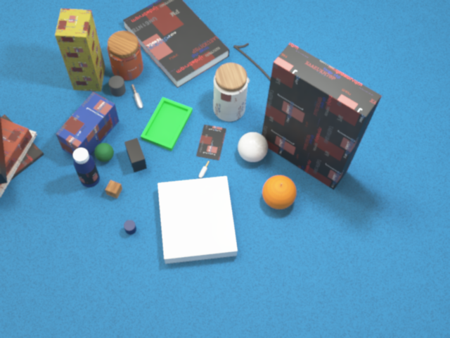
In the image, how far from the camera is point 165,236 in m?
1.264

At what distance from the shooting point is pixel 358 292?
4.113ft

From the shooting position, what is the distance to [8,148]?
131.9 cm

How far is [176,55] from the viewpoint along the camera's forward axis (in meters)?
1.477

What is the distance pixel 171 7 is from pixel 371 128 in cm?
58.4

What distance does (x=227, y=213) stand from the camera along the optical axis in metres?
1.291

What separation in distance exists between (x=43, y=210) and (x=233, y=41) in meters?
0.624

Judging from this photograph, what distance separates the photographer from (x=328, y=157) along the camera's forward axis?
4.152 ft

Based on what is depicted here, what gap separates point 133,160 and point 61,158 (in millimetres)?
178

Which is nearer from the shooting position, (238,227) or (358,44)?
(238,227)

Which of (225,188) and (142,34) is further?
(142,34)

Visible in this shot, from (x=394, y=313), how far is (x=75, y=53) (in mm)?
867

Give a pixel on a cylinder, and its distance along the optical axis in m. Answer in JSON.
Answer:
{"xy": [130, 227], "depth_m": 1.279}

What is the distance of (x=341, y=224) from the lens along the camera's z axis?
132.0 centimetres

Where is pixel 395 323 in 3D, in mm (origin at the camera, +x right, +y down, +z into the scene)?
(343, 311, 1227)

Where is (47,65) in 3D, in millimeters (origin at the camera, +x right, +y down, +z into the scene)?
(-433, -251, 1487)

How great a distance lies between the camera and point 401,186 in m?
1.366

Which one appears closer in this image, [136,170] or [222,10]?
[136,170]
